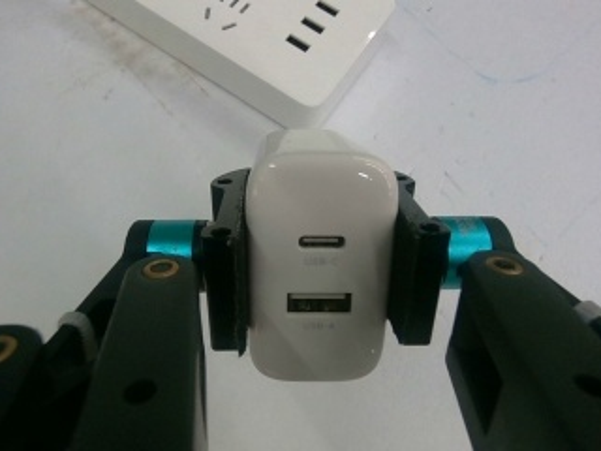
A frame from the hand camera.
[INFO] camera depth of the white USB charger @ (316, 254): 0.095 m
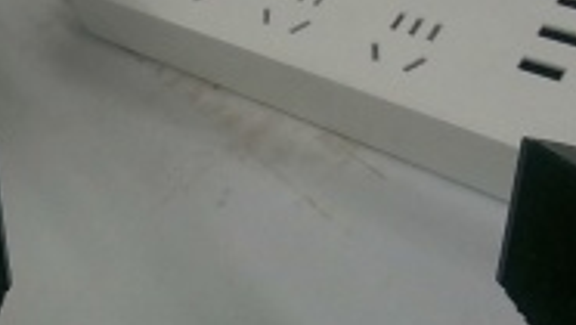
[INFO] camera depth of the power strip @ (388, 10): 0.233 m
